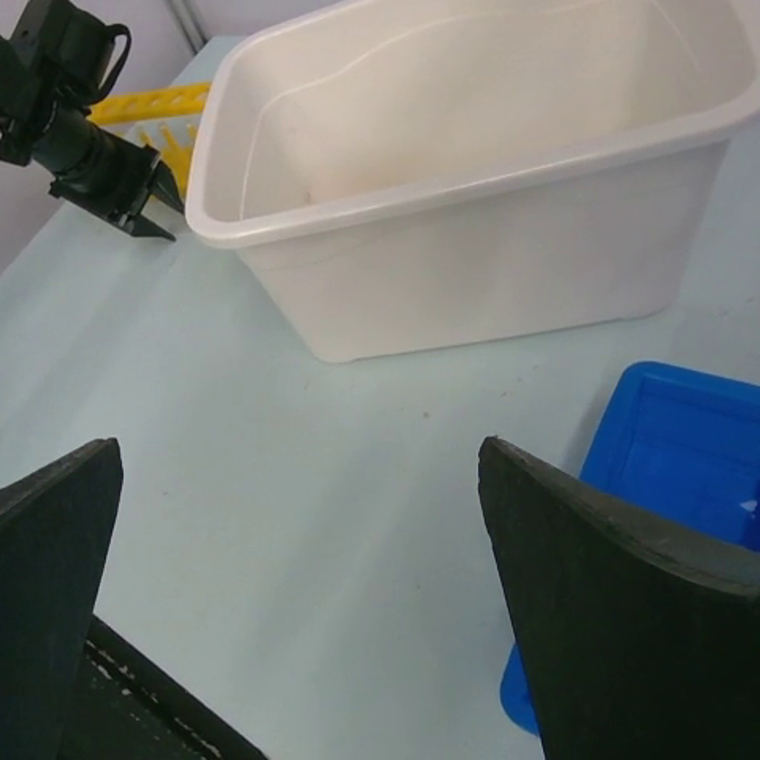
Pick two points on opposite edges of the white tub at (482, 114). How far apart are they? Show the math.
Actual size ≈ 30.3 cm
Edges: (190, 181), (713, 181)
Size in the image = 713 - 190 = 523 px
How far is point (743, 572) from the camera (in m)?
0.07
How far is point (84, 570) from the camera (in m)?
0.13
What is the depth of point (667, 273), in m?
0.40
